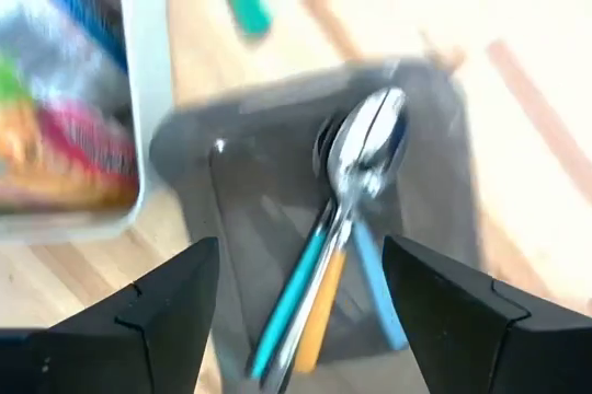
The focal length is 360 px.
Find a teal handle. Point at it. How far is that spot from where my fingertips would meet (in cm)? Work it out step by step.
Where the fingertips would meet: at (310, 255), depth ≈ 10.9 cm
Teal handle: at (291, 297), depth ≈ 23.5 cm
Ahead = object depth − fingertip depth = 23.5 − 10.9 = 12.6 cm
Right of the fingertips ≈ 0.0 cm
Down from the fingertips ≈ 4.9 cm
Distance = √(ahead² + right² + down²) = √(12.6² + 0.0² + 4.9²) = 13.5 cm
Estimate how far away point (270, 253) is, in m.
0.247
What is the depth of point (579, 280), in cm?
24.3
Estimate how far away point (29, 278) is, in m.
0.255
